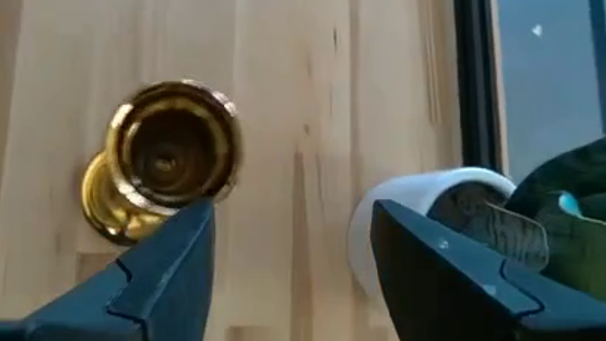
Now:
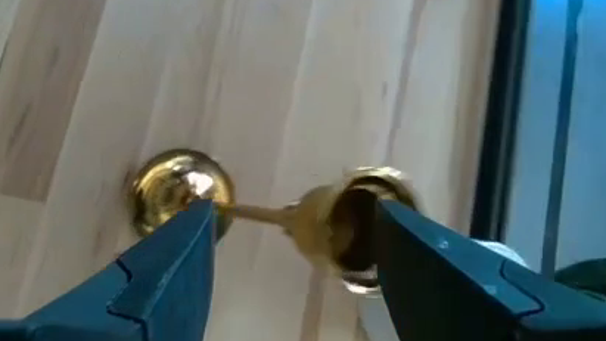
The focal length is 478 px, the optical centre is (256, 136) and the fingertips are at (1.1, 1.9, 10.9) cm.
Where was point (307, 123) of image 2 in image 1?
[255, 89]
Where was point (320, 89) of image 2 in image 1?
[263, 51]
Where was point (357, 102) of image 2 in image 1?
[306, 58]
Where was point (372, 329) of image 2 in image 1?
[370, 286]
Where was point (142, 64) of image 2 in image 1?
[70, 63]
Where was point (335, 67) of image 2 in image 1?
[275, 25]
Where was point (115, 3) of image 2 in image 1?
[31, 14]
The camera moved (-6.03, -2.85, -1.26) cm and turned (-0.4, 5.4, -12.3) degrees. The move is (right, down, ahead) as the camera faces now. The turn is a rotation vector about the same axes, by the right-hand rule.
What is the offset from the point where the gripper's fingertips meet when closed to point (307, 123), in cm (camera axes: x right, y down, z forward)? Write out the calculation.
In image 1: (255, 89)
Lens distortion: small
Corrected for the turn = (255, 89) rotated by (0.4, -5.4, 12.3) degrees = (221, 82)
Parallax in x = 221 - 307 = -86 px
Pixels from centre = 221 - 256 = -35 px
Depth = (focal length * move right - pixels from centre * move ahead) / parallax = (478 * (-6.03) - (-35) * (-1.26)) / (-86) = (-2882.34 - 44.1) / (-86) = -2926.44 / (-86) = 34.0 cm
Right of the camera = (x - centre x) * depth / focal length = (307 - 256) * 34.0 / 478 = 3.6 cm
Down from the camera = (y - centre y) * depth / focal length = (123 - 136) * 34.0 / 478 = -0.9 cm
From the fingertips = (right, down, depth) - fingertips = (3.6, -0.9, 34.0) - (1.1, 1.9, 10.9) = (2.5, -2.8, 23.1) cm
If I closed now, would that point be between the fingertips? no
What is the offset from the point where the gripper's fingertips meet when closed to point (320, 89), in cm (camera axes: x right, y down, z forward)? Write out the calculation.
In image 1: (263, 51)
Lens distortion: small
Corrected for the turn = (263, 51) rotated by (0.4, -5.4, 12.3) degrees = (237, 46)
Parallax in x = 237 - 320 = -83 px
Pixels from centre = 237 - 256 = -19 px
Depth = (focal length * move right - pixels from centre * move ahead) / parallax = (478 * (-6.03) - (-19) * (-1.26)) / (-83) = (-2882.34 - 23.94) / (-83) = -2906.28 / (-83) = 35.0 cm
Right of the camera = (x - centre x) * depth / focal length = (320 - 256) * 35.0 / 478 = 4.7 cm
Down from the camera = (y - centre y) * depth / focal length = (89 - 136) * 35.0 / 478 = -3.4 cm
From the fingertips = (right, down, depth) - fingertips = (4.7, -3.4, 35.0) - (1.1, 1.9, 10.9) = (3.6, -5.3, 24.1) cm
If I closed now, would that point be between the fingertips? no
